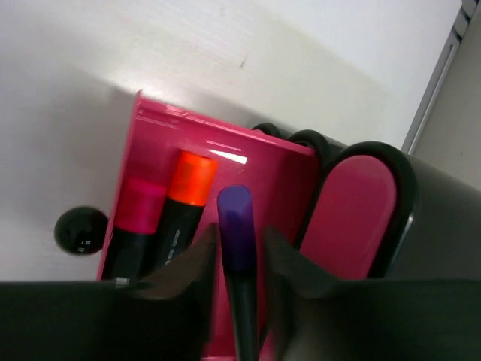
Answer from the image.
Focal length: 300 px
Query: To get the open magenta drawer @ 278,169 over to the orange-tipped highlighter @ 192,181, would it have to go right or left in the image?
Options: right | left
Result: left
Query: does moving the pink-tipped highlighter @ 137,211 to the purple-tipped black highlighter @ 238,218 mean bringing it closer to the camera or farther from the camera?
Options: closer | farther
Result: closer
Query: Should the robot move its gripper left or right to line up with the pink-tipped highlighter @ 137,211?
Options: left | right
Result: left
